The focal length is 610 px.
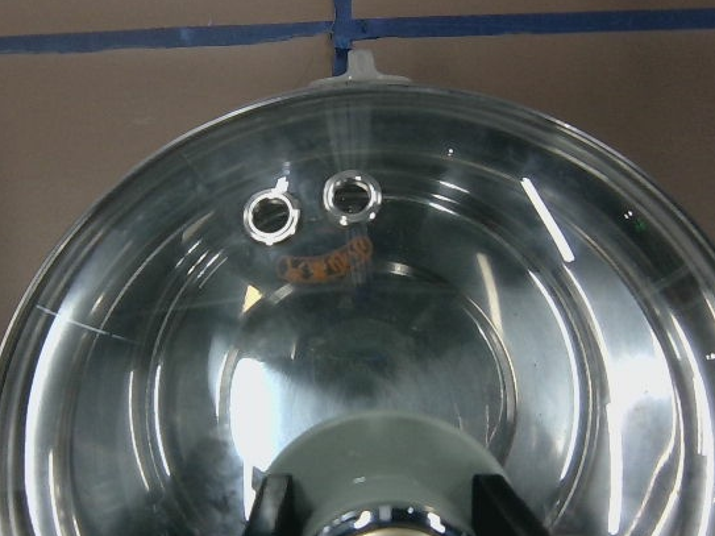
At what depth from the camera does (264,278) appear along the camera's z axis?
0.692ft

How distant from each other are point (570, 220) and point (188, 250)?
0.123 m

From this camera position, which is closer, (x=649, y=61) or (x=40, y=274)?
(x=40, y=274)

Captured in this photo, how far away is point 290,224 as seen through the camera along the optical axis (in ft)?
0.674

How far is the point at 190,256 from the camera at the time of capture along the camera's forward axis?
0.202m

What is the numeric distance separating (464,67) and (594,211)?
0.474 ft

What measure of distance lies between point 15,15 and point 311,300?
224 millimetres

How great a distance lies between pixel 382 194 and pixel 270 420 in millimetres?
90

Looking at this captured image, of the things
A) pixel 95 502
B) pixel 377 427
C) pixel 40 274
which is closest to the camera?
pixel 377 427

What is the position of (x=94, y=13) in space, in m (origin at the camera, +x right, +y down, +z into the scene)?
(-0.130, -0.126, 0.301)

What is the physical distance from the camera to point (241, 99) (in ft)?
0.998

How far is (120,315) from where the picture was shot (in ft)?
0.637

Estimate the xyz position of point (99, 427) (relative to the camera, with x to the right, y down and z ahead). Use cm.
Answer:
(-8.5, 5.3, 19.7)

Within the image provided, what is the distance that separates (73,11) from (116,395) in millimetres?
206

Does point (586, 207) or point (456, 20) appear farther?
point (456, 20)

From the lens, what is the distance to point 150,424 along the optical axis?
8.26 inches

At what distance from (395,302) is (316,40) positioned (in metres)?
0.156

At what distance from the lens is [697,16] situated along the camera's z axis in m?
0.304

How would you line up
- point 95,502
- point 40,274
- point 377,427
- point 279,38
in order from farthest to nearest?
point 279,38
point 95,502
point 40,274
point 377,427

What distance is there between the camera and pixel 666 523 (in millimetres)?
198

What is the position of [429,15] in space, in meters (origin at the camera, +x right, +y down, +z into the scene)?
(0.035, -0.124, 0.303)

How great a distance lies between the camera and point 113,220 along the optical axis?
0.590 ft
